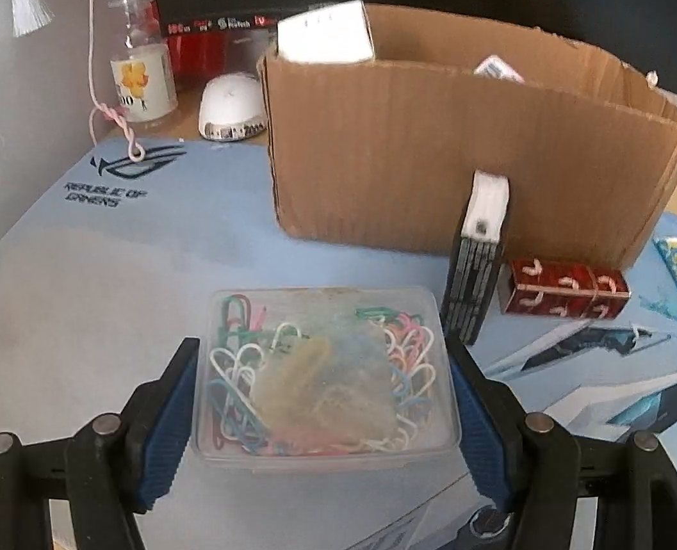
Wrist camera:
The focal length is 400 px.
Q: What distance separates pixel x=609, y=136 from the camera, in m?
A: Approximately 0.138 meters
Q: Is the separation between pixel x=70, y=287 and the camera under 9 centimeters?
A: No
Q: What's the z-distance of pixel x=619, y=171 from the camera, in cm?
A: Approximately 15.0 centimeters
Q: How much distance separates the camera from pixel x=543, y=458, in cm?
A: Approximately 6.5 centimeters
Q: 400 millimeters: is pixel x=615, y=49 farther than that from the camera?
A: No
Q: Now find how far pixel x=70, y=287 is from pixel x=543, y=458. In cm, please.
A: Approximately 23.7 centimeters
